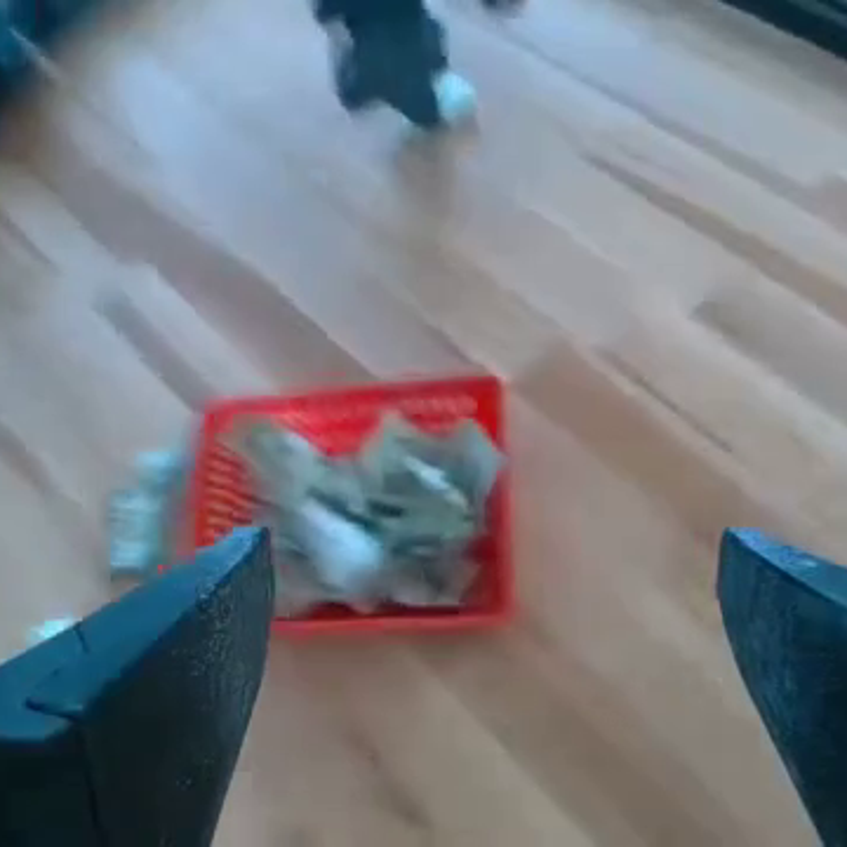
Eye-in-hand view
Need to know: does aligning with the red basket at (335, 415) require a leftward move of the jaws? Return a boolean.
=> True
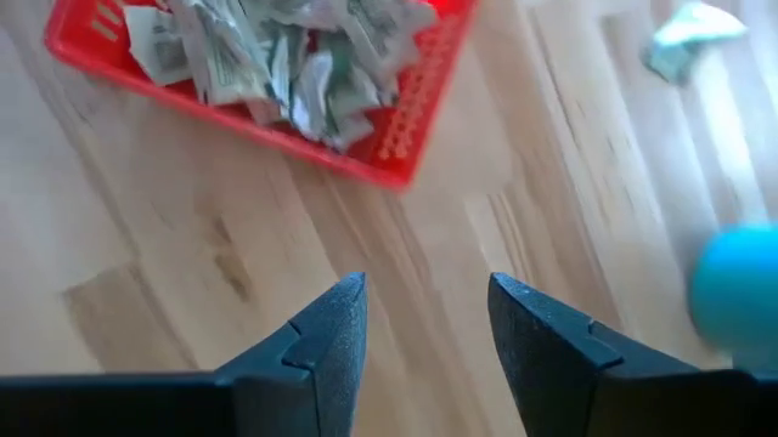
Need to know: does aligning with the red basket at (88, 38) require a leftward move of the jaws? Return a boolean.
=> True
